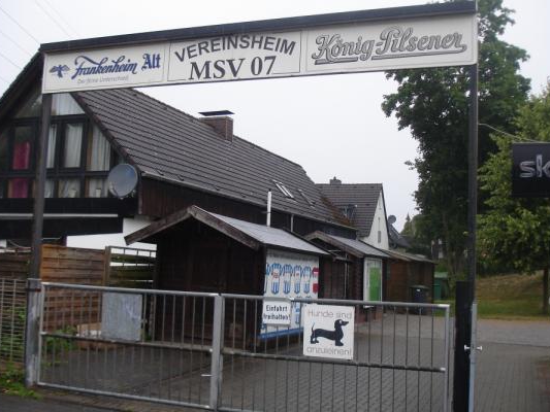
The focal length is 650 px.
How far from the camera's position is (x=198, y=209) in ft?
42.6

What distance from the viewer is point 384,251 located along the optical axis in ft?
100

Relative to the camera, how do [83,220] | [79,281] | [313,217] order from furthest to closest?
[313,217] > [83,220] > [79,281]

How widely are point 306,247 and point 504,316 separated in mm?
15388

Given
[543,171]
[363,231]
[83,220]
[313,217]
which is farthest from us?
[363,231]

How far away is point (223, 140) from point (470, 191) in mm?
18835

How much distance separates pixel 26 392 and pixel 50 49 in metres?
5.01

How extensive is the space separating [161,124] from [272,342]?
12248mm

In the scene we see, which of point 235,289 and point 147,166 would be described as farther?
point 147,166

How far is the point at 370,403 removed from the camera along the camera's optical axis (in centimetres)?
863

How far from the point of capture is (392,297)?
1176 inches

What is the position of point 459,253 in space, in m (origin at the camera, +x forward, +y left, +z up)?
(43.31, -12.37, -3.21)

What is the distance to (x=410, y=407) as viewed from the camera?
8.72 m

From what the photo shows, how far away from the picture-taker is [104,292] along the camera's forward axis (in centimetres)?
897

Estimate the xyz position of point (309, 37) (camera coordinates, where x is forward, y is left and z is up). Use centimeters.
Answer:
(831, -44, 217)

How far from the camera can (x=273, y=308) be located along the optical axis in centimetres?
950

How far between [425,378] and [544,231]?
69.3 ft

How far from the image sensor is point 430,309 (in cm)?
735

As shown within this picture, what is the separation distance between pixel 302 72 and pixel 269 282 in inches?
237

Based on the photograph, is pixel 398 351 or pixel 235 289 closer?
pixel 398 351

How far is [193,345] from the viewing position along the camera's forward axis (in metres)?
8.25

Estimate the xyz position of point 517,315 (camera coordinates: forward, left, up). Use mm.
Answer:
(27926, -10479, -4749)

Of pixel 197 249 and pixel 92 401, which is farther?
pixel 197 249
